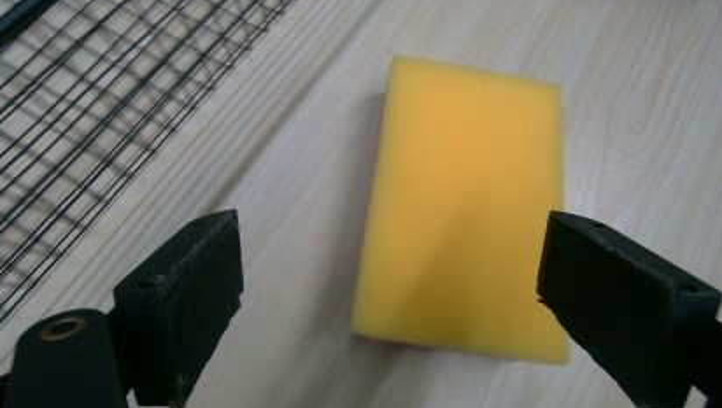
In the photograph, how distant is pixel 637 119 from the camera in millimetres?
189

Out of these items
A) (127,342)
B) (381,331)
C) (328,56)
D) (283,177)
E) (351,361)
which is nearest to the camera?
(127,342)

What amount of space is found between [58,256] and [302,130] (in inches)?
4.31

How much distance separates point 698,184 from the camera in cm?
18.0

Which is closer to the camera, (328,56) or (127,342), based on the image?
(127,342)

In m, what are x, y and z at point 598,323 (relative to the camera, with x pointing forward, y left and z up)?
(0.079, -0.050, -0.025)

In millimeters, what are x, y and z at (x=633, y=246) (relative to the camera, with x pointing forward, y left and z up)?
(77, -55, -9)

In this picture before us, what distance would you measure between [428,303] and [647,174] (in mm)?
134

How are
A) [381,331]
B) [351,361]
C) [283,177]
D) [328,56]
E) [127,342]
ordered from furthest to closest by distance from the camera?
1. [328,56]
2. [283,177]
3. [351,361]
4. [381,331]
5. [127,342]

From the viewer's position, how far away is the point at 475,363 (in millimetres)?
148

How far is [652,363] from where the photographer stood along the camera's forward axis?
0.067m

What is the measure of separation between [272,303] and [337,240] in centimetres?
3.6

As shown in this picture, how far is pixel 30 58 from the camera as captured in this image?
0.561ft

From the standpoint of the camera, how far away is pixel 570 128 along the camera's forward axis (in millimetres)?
184

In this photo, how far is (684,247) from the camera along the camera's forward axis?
17.0 cm

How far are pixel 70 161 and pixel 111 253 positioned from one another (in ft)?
0.149

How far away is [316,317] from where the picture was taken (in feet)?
0.486

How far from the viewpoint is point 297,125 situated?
173mm

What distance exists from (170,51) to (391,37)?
10.7 centimetres

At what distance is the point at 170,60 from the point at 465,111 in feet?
0.449

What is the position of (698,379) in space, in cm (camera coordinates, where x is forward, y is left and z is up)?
(6.5, -5.8, -3.0)

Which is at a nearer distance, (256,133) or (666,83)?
(256,133)

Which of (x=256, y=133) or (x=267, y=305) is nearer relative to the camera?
(x=267, y=305)
